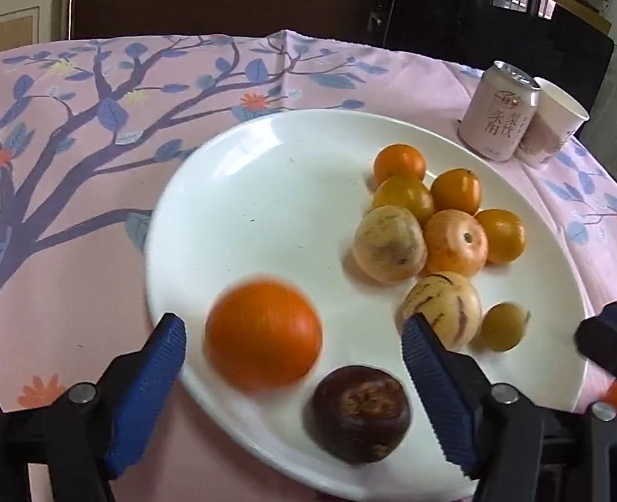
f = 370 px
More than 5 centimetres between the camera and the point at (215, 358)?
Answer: yes
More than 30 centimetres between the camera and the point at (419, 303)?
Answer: no
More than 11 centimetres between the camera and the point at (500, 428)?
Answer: no
